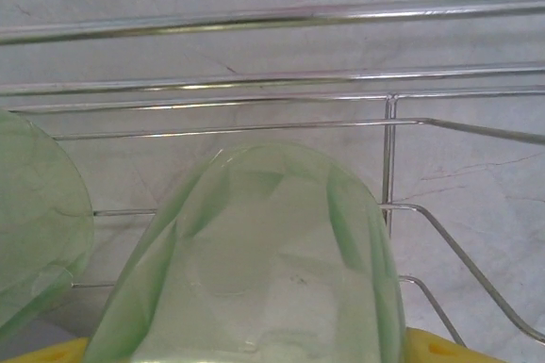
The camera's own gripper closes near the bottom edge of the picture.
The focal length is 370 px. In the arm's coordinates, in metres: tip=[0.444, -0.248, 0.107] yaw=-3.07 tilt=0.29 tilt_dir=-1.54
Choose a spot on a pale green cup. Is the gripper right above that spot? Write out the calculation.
Pale green cup: pixel (253, 272)
Spot straight below the gripper: (237, 264)
Gap right in the image ≈ 0.002 m
Gap up in the image ≈ 0.027 m (measured in the arm's xy plane; from this camera angle, the point appears below the landing spot)
Image right, in the arm's axes = (cos(yaw), sin(yaw)) = (cos(-3.07), sin(-3.07)) = (-0.997, -0.072)
Image up, in the arm's axes = (-sin(yaw), cos(yaw)) = (0.072, -0.997)
Move = gap right * image right + gap up * image up = 0.002 * (-0.997, -0.072) + 0.027 * (0.072, -0.997) = (0.000, -0.027) m
Target = tip + move = (0.444, -0.248) + (0.000, -0.027) = (0.444, -0.275) m
Distance to move = sqrt(0.000^2 + (-0.027)^2) = 0.027 m
Lined up (within 0.02 m)? 0.027 >= 0.02, so no
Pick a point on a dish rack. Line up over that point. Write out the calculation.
Dish rack: pixel (389, 150)
Spot straight below the gripper: (237, 264)
Gap right in the image ≈ 0.067 m
Gap up in the image ≈ 0.052 m
Image right, in the arm's axes = (cos(yaw), sin(yaw)) = (cos(-3.07), sin(-3.07)) = (-0.997, -0.072)
Image up, in the arm's axes = (-sin(yaw), cos(yaw)) = (0.072, -0.997)
Move = gap right * image right + gap up * image up = 0.067 * (-0.997, -0.072) + 0.052 * (0.072, -0.997) = (-0.063, -0.057) m
Target = tip + move = (0.444, -0.248) + (-0.063, -0.057) = (0.381, -0.305) m
Distance to move = sqrt((-0.063)^2 + (-0.057)^2) = 0.085 m
Lined up before moving (within 0.02 m)? 0.085 >= 0.02, so no
